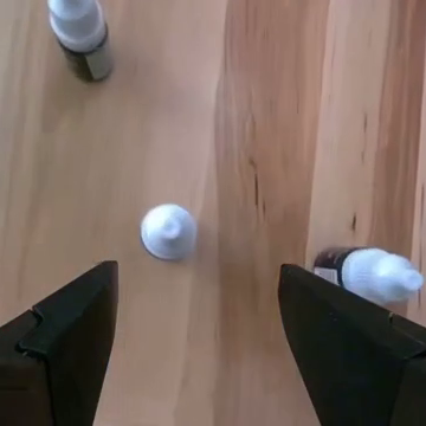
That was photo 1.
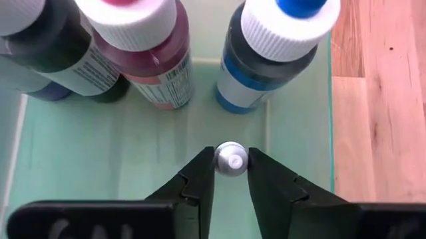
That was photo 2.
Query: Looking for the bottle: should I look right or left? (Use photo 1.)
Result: Left.
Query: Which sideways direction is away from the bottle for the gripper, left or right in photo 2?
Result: Right.
